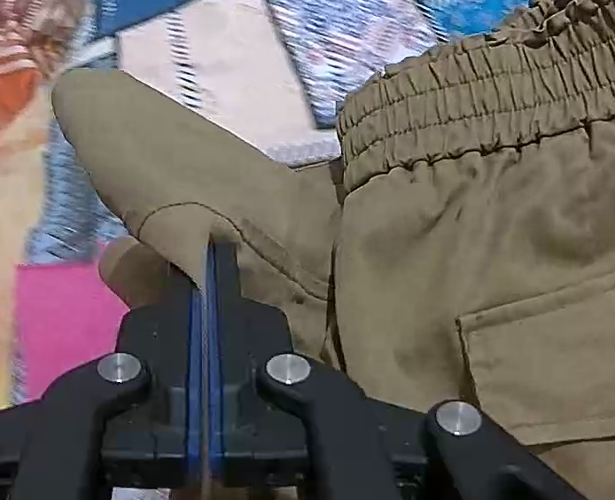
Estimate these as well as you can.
The bed at 291,13: how much farther than the surface at 354,445, in cm?
Answer: 45 cm
How distant is the surface at 246,328 from the bed at 291,13, in cm?
Answer: 50 cm
From the camera, how far is the surface at 259,69, in cm?
Answer: 49 cm
What's the range from the camera to the surface at 91,152, in cm?
Answer: 15 cm
please estimate depth for the surface at 246,328
Give it in cm.
Answer: 10 cm
How far is the surface at 173,140 from where the picture was taken, in cm?
Answer: 15 cm
I'd like to know the distance between the surface at 3,63 and the surface at 354,445. Give it in cm.
Answer: 79 cm
I need to know if the surface at 45,245 is closer than 53 cm to the camera.
Answer: yes
